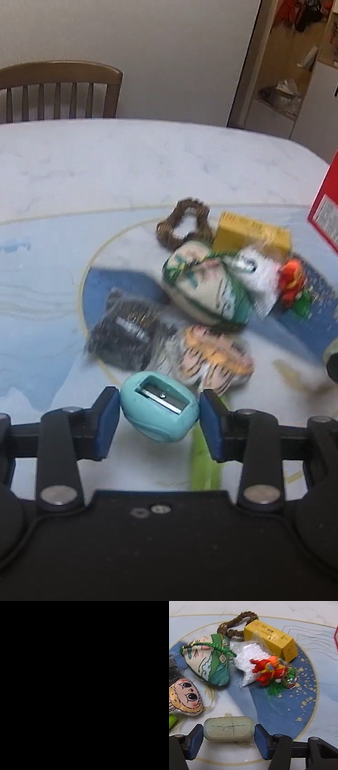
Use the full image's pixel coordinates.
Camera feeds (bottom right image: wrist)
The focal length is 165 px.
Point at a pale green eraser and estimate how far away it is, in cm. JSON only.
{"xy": [229, 729], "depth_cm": 13.9}
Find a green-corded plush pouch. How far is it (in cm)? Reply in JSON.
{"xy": [210, 662], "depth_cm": 20.0}
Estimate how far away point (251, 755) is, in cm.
17.3
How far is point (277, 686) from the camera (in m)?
0.213
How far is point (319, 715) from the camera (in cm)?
18.8
